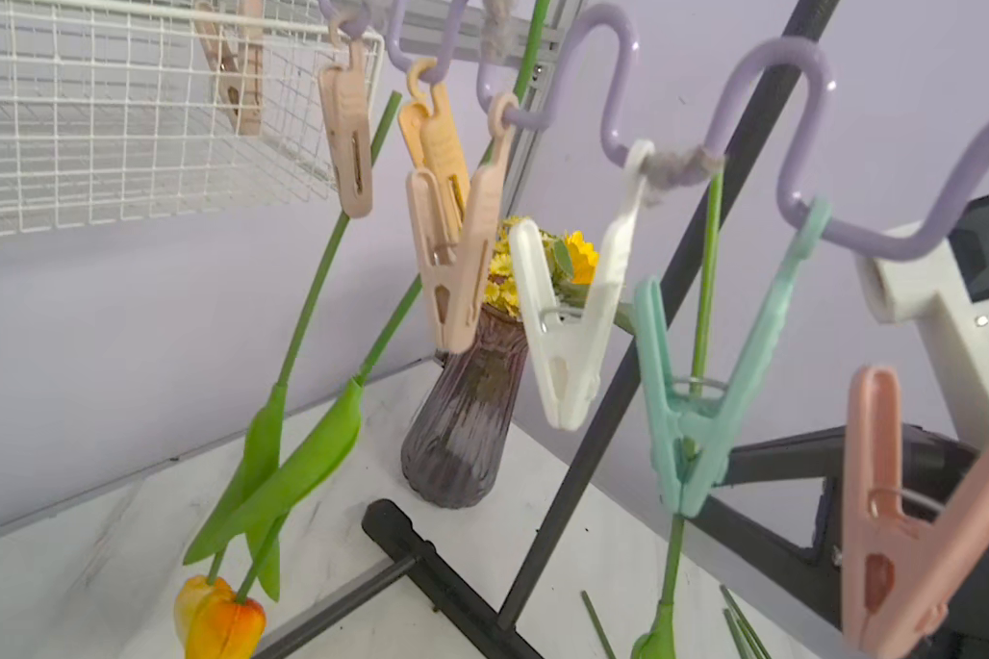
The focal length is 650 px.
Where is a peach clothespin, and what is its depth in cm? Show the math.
Position in the image: (456, 230)
Opposite edges: (410, 211), (498, 226)
Size in the image = √((498 - 410)² + (226 - 211)²) = 89 px
Actual size ≈ 3.0 cm
Distance = focal length × actual size / size in the image = 650 × 3.0 / 89 = 21.9 cm
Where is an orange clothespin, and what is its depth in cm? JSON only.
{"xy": [911, 559], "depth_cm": 14.5}
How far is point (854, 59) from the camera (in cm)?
56.7
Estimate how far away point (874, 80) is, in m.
0.56
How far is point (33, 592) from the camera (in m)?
0.47
